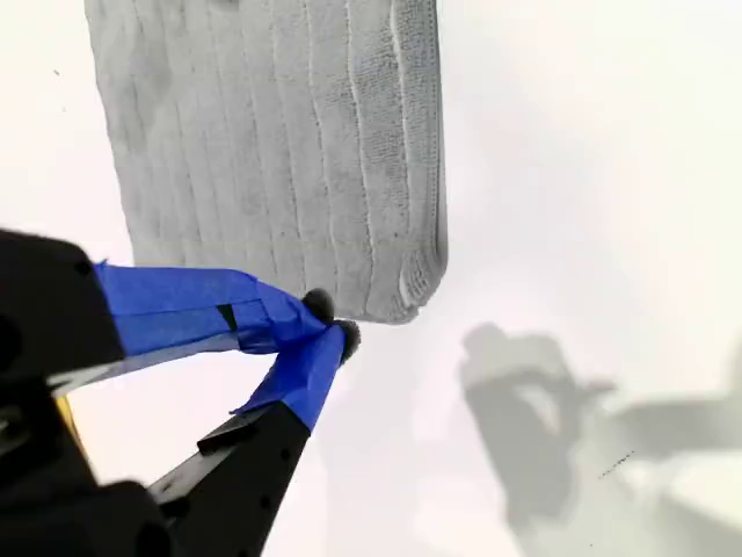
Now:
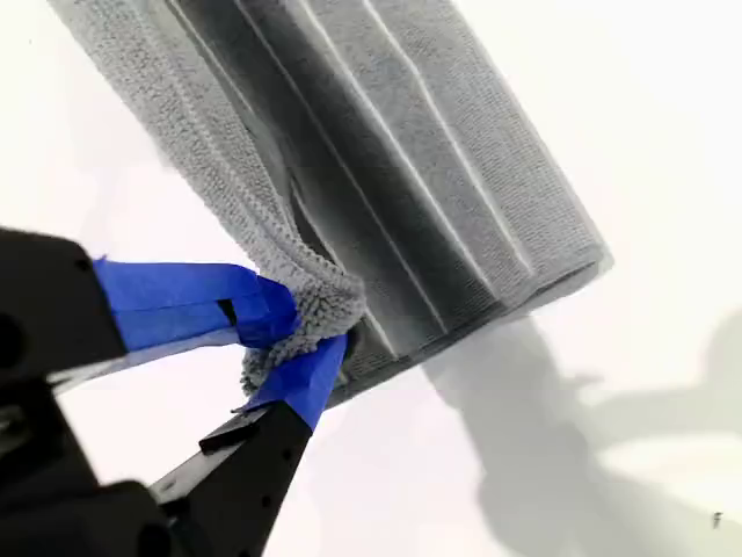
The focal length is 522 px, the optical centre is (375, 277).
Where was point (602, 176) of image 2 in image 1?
out of view
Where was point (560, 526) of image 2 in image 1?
[629, 408]
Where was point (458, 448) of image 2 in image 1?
[523, 297]
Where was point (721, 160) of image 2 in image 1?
out of view
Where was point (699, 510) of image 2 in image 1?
out of view
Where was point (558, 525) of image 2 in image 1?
[626, 406]
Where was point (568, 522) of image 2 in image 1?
[640, 405]
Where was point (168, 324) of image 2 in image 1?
on the gripper
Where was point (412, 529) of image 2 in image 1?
[448, 383]
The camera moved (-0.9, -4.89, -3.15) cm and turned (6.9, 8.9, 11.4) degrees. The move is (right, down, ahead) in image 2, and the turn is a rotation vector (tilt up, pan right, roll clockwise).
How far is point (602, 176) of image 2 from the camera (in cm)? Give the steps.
Same point in image 1: out of view, so can't triangulate
Depth by eye ≈ 18.0 cm
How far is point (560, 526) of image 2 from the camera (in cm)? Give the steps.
Same point in image 1: (629, 408)
Lens distortion: small
Without the rotation = (629, 408) rotated by (-6.9, -8.9, -11.4) degrees = (567, 422)
Disparity in y = 422 − 526 = -104 px
Pixels from centre = 422 − 277 = 145 px
Depth = (focal length × move down − pixels from centre × move ahead) / disparity = (522 × (-4.89) − 145 × (-3.15)) / (-104) = (-2552.58 − (-456.75)) / (-104) = -2095.83 / (-104) = 20.2 cm
